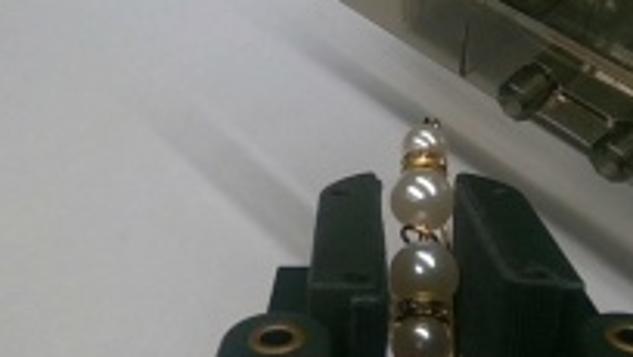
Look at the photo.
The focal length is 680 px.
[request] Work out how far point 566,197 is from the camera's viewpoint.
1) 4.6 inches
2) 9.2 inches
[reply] 2
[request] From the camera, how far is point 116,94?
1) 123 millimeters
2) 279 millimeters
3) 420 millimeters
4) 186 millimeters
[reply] 2
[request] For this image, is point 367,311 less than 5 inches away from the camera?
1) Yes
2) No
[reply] 1
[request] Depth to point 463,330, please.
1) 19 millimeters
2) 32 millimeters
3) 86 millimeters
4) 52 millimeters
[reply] 3
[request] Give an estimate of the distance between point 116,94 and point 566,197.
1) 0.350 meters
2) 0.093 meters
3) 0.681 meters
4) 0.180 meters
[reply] 4
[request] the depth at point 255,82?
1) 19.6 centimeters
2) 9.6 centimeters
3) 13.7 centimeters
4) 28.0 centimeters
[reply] 4
